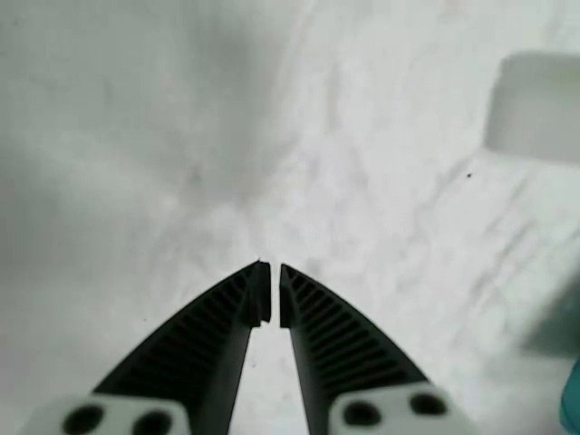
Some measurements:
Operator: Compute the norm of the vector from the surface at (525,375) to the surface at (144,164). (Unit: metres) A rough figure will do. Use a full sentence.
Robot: Going straight from the surface at (525,375) to the surface at (144,164) covers 0.19 meters.
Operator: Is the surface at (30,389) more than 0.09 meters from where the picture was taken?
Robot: yes
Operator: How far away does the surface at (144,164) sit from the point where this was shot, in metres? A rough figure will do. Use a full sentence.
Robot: Along the camera's viewing axis, the surface at (144,164) is 0.13 meters out.
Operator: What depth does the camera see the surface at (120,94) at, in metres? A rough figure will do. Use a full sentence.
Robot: The image puts the surface at (120,94) at a depth of 0.11 meters.
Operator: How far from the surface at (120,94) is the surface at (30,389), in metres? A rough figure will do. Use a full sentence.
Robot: A straight line from the surface at (30,389) to the surface at (120,94) would be 0.17 meters long.
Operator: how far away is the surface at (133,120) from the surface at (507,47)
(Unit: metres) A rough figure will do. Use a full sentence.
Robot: From the surface at (507,47) to the surface at (133,120) it is 0.10 meters.
